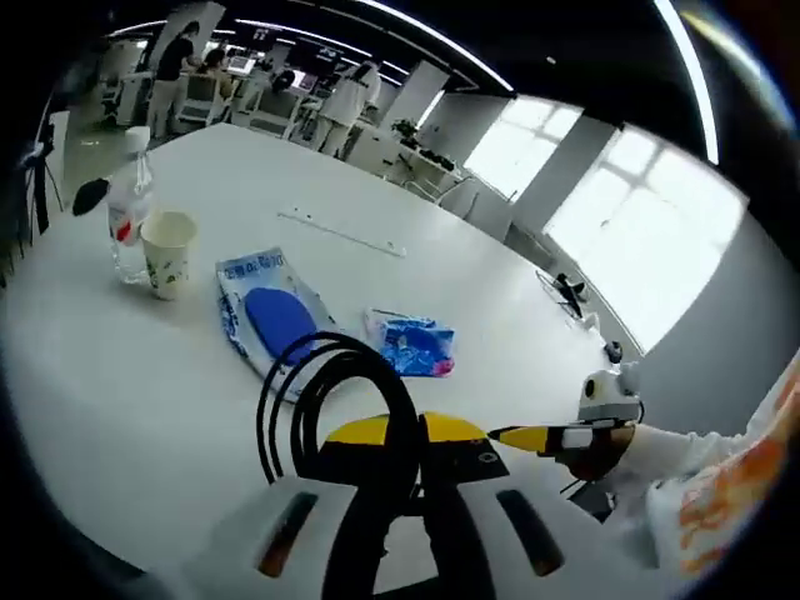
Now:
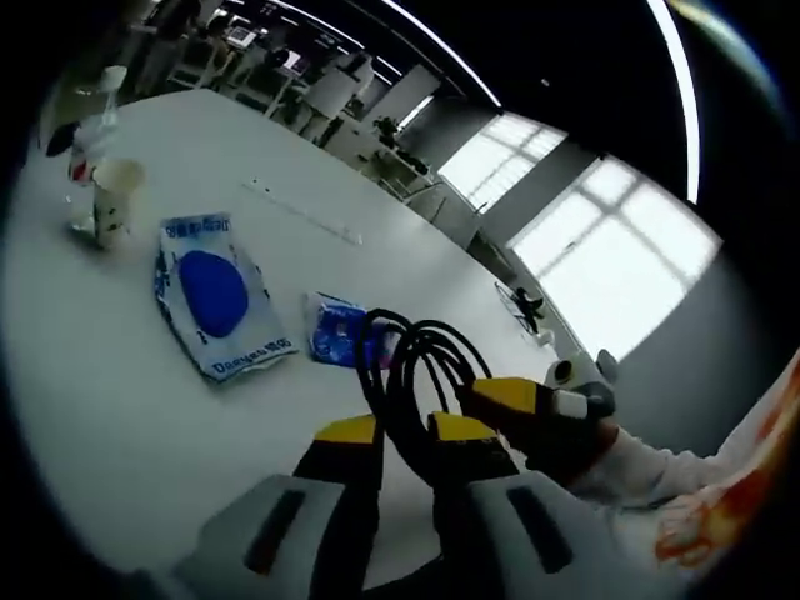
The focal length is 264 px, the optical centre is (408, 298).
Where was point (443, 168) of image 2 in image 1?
[468, 161]
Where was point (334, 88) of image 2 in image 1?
[346, 98]
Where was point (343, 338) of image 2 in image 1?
[404, 350]
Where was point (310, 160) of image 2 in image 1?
[341, 178]
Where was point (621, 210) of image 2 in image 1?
[648, 181]
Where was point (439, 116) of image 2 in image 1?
[454, 110]
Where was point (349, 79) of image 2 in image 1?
[357, 86]
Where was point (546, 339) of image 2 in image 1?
[591, 322]
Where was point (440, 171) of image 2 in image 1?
[466, 165]
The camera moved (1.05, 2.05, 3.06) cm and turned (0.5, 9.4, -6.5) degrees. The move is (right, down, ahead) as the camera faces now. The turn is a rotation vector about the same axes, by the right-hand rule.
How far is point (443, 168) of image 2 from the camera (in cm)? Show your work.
Same point in image 1: (468, 161)
Lens distortion: too large to triangulate
Estimated depth ≈ 433.1 cm
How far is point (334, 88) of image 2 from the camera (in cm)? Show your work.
Same point in image 1: (346, 98)
Lens distortion: too large to triangulate
Estimated depth ≈ 183.2 cm
